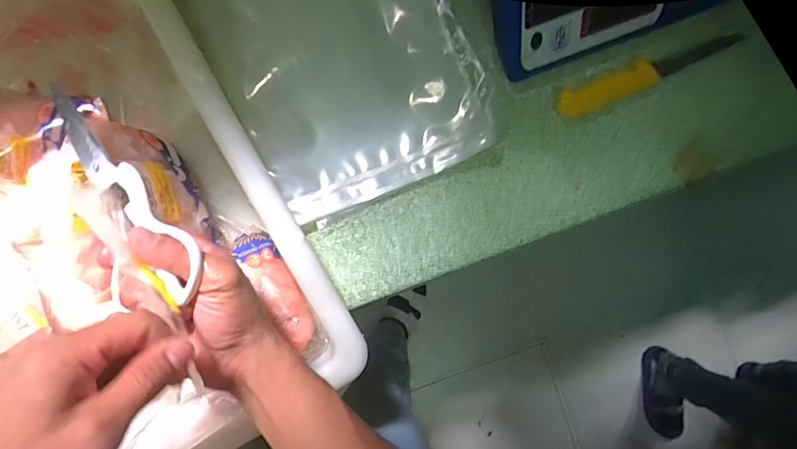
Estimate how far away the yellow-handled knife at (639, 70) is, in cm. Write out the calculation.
Edge pixels: (556, 109), (744, 35)
Physical size across the line of sight ≈ 24.5 cm
Size in the image = sqrt((744 - 556)^2 + (109 - 35)^2) = 202 px
Focal length ≈ 430 px
Distance = focal length * physical size / size in the image = 430 * 24.5 / 202 = 52.2 cm
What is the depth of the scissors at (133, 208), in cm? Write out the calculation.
Edge pixels: (53, 82), (198, 290)
Physical size across the line of sight ≈ 18.2 cm
Size in the image = sqrt((198 - 53)^2 + (290 - 82)^2) = 254 px
Distance = focal length * physical size / size in the image = 430 * 18.2 / 254 = 30.8 cm
